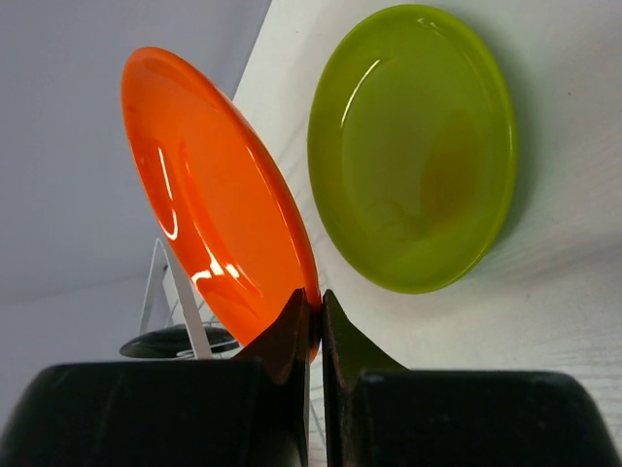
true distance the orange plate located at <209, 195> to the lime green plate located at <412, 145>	11.3 centimetres
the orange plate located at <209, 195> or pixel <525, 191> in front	Pixel <525, 191>
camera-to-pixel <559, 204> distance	15.9 centimetres
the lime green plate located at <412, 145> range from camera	21.0 centimetres
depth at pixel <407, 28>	19.1 centimetres
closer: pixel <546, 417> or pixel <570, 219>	Pixel <546, 417>
